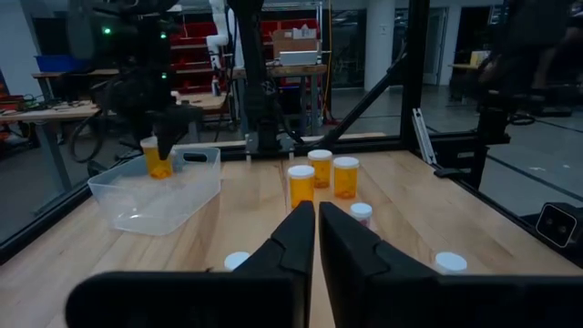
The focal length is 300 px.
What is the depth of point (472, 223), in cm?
44.0
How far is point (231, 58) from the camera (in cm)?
224.6
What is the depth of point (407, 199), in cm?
51.8
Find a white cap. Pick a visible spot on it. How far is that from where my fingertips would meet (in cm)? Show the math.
Where the fingertips would meet: at (320, 218), depth ≈ 11.0 cm
White cap: at (301, 171), depth ≈ 48.8 cm
Ahead = object depth - fingertip depth = 48.8 - 11.0 = 37.8 cm
Right of the fingertips ≈ 0.2 cm
Down from the fingertips ≈ -1.1 cm
Total distance = √(ahead² + right² + down²) = √(37.8² + 0.2² + (-1.1)²) = 37.8 cm
